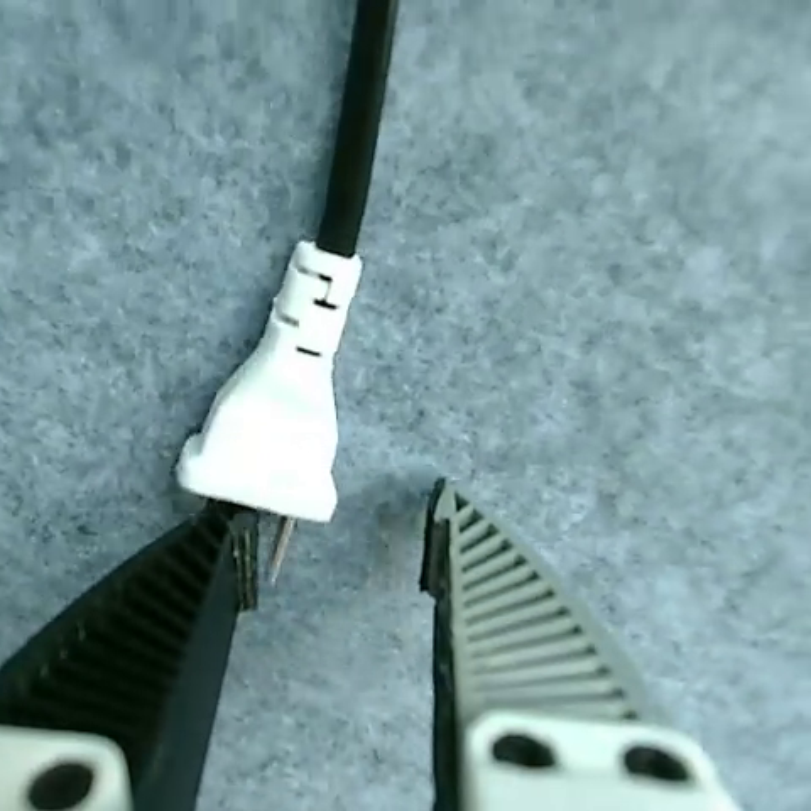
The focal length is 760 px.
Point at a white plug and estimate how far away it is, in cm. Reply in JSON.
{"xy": [261, 455], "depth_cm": 11.4}
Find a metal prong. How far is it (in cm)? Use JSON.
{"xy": [288, 522], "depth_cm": 12.7}
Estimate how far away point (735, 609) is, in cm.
13.6
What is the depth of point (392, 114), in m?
0.099
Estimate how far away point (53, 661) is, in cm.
8.9
